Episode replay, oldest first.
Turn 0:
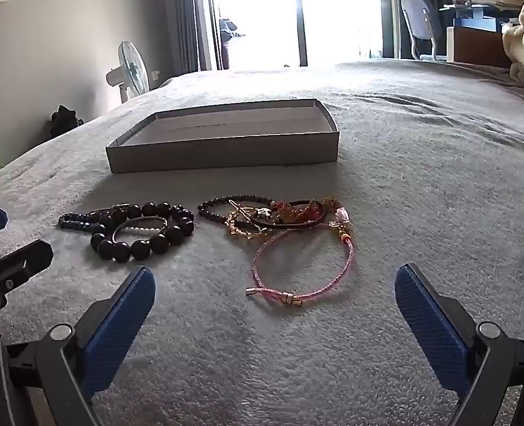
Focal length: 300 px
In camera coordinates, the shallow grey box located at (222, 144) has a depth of 13.2 in.
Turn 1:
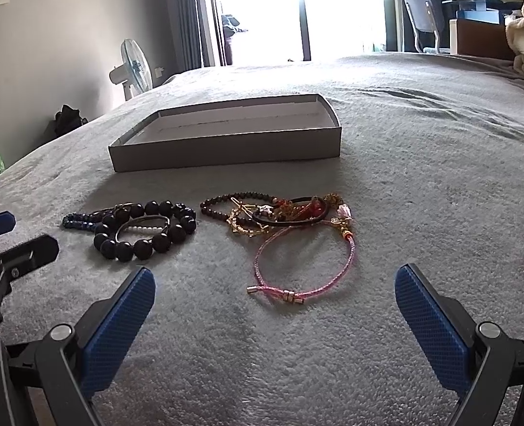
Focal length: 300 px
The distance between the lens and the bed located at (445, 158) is 11.8 in.
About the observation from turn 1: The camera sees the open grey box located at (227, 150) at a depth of 13.4 in.
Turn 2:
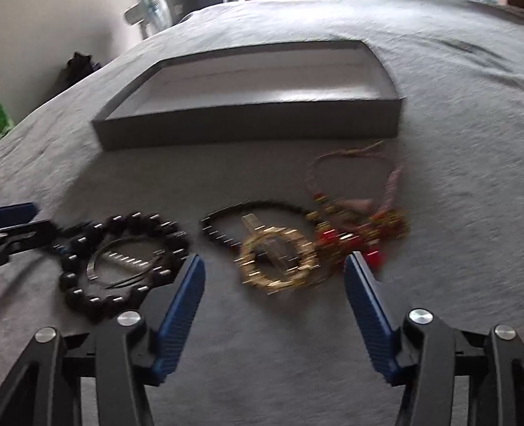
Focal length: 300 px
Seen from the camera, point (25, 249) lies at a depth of 6.4 in.
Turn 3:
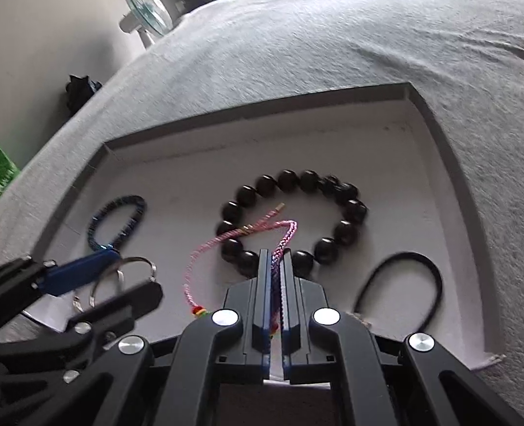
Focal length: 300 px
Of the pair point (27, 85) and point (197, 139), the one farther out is point (27, 85).
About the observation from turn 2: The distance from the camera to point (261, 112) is 9.0 in.
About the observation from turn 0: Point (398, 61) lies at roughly 38.2 in from the camera.
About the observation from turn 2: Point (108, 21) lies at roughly 56.1 in from the camera.
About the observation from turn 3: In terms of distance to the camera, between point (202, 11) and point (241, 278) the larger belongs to point (202, 11).
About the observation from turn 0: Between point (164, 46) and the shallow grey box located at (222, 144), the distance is 106.1 in.
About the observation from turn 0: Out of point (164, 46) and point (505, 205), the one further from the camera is point (164, 46).
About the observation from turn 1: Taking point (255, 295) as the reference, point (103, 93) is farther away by 62.1 in.
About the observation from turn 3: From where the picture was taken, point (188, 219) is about 8.5 in away.
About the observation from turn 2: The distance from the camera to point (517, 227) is 5.5 in.
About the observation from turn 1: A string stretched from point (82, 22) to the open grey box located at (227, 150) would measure 76.7 in.
